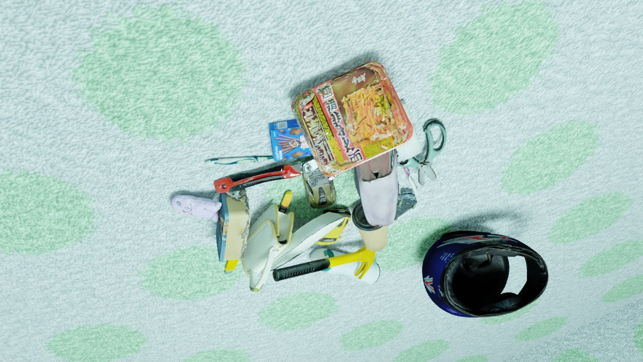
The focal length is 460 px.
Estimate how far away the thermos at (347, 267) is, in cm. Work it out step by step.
Edge pixels: (311, 256), (379, 274)
True size across the view ≈ 20.2 cm
Size in pixels = √((379 - 311)² + (274 - 256)²) = 70 px
Depth = focal length · true size / size in pixels = 460 · 20.2 / 70 = 132.7 cm
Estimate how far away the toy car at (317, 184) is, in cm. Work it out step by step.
Edge pixels: (312, 159), (323, 209)
True size across the view ≈ 11.5 cm
Size in pixels = √((323 - 312)² + (209 - 159)²) = 51 px
Depth = focal length · true size / size in pixels = 460 · 11.5 / 51 = 103.7 cm
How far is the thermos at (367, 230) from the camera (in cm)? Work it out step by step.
Edge pixels: (351, 213), (386, 245)
True size across the view ≈ 11.8 cm
Size in pixels = √((386 - 351)² + (245 - 213)²) = 47 px
Depth = focal length · true size / size in pixels = 460 · 11.8 / 47 = 115.5 cm
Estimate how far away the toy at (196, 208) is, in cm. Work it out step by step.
Edge pixels: (171, 200), (217, 212)
True size across the view ≈ 10.5 cm
Size in pixels = √((217 - 171)² + (212 - 200)²) = 48 px
Depth = focal length · true size / size in pixels = 460 · 10.5 / 48 = 100.6 cm
